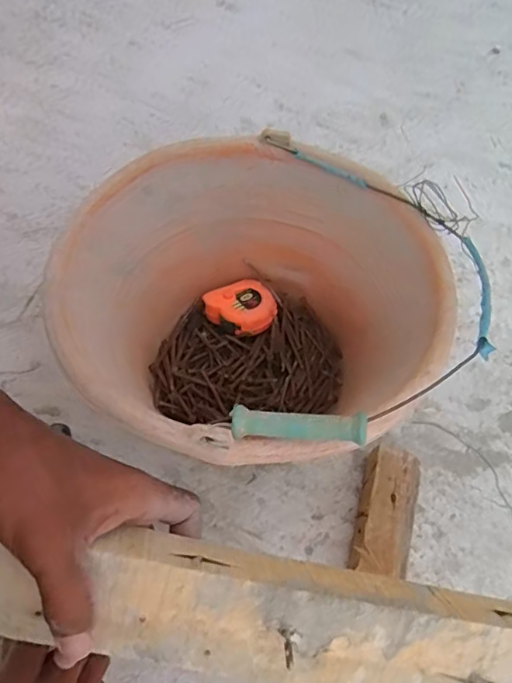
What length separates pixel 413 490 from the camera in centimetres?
47.5

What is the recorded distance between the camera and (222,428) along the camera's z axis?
30.7 cm

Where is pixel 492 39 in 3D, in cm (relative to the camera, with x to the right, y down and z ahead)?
(34.6, -44.1, 76.5)

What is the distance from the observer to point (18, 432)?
0.865ft

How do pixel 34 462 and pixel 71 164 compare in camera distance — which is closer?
pixel 34 462

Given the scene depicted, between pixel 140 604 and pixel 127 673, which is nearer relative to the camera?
pixel 140 604

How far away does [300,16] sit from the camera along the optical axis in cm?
78.7

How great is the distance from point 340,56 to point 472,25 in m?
0.215

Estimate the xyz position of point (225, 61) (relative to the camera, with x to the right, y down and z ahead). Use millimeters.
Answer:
(-43, -394, 737)

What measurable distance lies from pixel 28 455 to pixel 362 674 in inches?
8.91

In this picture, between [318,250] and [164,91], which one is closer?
[318,250]

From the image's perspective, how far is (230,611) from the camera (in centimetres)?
29.0

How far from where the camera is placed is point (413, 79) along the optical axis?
0.724 metres

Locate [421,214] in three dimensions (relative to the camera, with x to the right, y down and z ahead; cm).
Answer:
(12.4, -9.5, 39.2)

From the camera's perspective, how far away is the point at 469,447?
1.712ft

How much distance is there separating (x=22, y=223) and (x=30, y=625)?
0.471m

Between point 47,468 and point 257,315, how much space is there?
281 mm

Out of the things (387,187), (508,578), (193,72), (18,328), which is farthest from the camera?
(193,72)

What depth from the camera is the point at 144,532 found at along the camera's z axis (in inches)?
12.06

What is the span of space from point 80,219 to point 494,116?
1.924 ft

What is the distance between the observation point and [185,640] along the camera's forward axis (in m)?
0.287

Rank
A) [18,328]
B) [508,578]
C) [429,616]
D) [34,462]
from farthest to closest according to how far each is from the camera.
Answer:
[18,328] > [508,578] > [429,616] > [34,462]

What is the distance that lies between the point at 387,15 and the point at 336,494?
0.706 m
